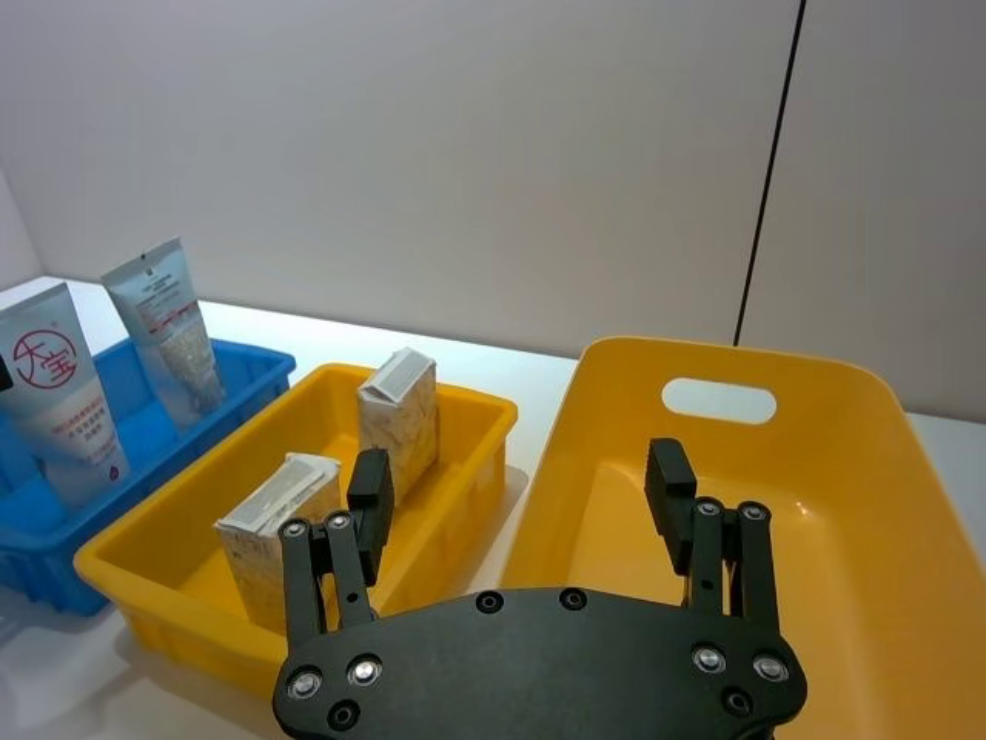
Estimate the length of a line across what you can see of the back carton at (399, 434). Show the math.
Physical span ≈ 10.7 cm
Endpoints: (396, 352), (402, 497)
Span in the image = √((402 − 396)² + (497 − 352)²) = 145 px
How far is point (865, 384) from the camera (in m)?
0.40
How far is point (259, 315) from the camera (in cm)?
76.0
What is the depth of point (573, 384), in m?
0.40
